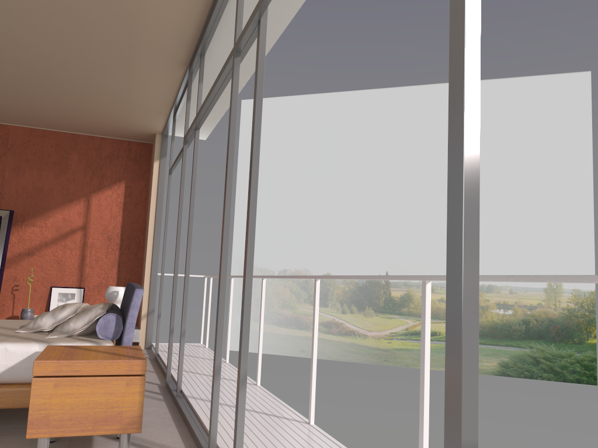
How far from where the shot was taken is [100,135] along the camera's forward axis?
7.99 meters

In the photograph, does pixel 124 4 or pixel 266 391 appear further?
pixel 266 391

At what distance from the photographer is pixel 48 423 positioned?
2.65 meters

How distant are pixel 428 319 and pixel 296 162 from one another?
23251 mm

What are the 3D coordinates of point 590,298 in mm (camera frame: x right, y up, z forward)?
(11485, -2961, 20432)

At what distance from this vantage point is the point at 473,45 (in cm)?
98

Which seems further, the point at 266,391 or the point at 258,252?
the point at 258,252

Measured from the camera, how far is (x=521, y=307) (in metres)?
21.2

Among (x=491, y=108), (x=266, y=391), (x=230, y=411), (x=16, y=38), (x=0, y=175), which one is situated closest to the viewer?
(x=230, y=411)

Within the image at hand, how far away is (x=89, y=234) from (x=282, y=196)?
17777 millimetres

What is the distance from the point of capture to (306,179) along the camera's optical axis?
25.1m

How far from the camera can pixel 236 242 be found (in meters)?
25.9

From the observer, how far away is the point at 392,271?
2314 cm

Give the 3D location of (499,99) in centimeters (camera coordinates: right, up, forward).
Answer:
(873, 542, 2253)

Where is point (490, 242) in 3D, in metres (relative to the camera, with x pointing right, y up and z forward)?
(8.10, -0.80, 21.93)

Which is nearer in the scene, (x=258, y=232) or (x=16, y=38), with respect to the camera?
(x=16, y=38)

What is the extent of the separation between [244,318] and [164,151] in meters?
5.70

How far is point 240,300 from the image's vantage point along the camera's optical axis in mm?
25424

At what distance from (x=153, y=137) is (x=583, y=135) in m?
19.4

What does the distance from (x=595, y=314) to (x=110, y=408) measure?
21.8 meters

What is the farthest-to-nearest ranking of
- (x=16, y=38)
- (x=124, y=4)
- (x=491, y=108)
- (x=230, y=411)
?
(x=491, y=108) > (x=16, y=38) > (x=124, y=4) > (x=230, y=411)

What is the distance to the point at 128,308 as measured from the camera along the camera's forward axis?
366cm

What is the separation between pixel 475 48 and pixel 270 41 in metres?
3.92
